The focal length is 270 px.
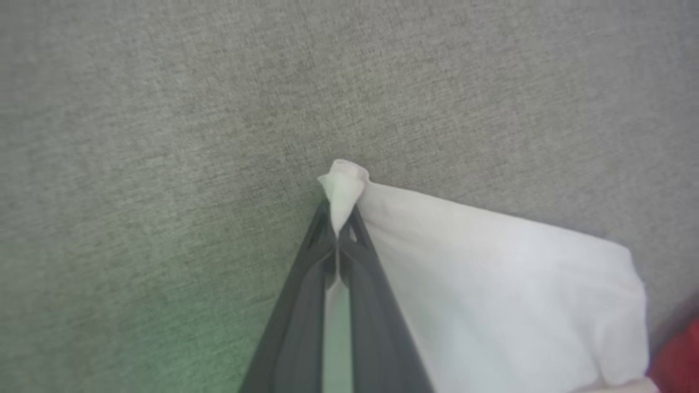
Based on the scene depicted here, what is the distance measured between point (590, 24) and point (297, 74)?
11.9 cm

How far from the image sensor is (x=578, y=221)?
10.4 cm

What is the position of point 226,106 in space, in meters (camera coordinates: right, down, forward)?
(-0.038, -0.025, 0.083)

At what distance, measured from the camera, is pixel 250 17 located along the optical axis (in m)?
0.085

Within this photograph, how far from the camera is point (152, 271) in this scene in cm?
8.3

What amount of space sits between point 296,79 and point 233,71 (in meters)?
0.019

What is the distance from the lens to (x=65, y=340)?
0.079 meters

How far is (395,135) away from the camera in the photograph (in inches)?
3.67

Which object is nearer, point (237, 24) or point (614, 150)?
point (237, 24)

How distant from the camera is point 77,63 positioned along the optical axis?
7.7 centimetres

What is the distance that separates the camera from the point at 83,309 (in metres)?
0.080

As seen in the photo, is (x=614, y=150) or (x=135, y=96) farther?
(x=614, y=150)

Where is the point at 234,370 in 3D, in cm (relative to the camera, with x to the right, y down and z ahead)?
(-3.7, 6.1, 8.7)

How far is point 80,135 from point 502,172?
0.460 ft

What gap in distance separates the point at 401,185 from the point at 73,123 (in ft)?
0.343

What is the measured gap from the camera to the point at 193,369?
8.5 cm

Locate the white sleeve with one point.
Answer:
(491, 295)
